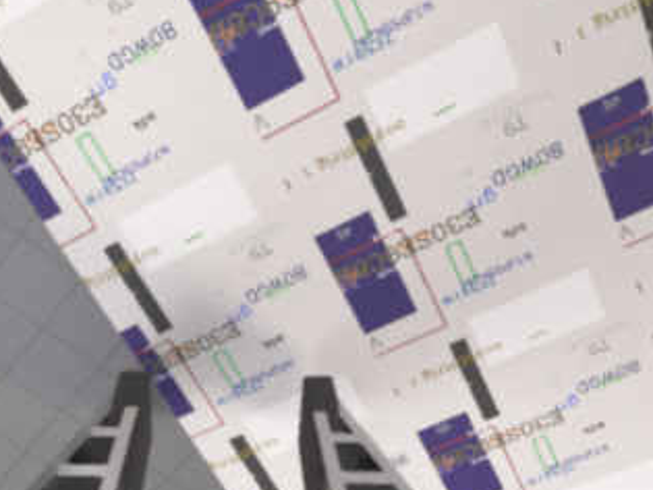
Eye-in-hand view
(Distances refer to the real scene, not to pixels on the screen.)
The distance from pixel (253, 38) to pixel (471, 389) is 9.9 centimeters.
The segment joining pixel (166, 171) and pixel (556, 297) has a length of 9.4 centimeters.
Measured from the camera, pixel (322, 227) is 13.7 centimeters away.
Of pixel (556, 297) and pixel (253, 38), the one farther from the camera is pixel (556, 297).
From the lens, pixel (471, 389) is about 15.8 centimeters away.
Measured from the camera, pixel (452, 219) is 14.1 centimeters away.
